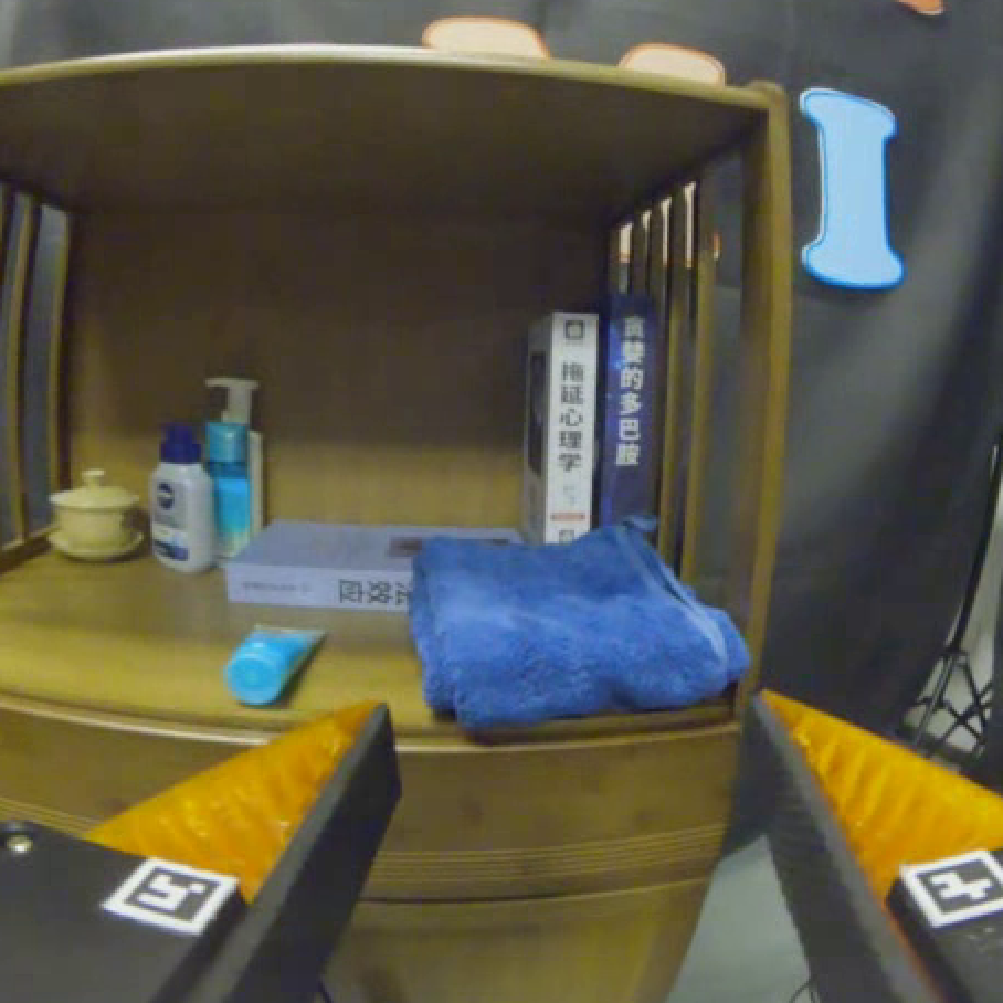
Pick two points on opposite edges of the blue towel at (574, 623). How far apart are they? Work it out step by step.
True span ≈ 16.2 cm
Endpoints: (415, 637), (723, 611)
Apparent span = √((723 - 415)² + (637 - 611)²) = 309 px
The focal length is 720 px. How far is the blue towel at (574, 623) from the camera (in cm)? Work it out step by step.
Depth = focal length × true span / apparent span = 720 × 16.2 / 309 = 37.7 cm
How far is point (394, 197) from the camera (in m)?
0.587
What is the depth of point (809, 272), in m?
0.834
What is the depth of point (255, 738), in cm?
30.8
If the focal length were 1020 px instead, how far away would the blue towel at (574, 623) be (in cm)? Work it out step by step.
Depth = focal length × true span / apparent span = 1020 × 16.2 / 309 = 53.5 cm
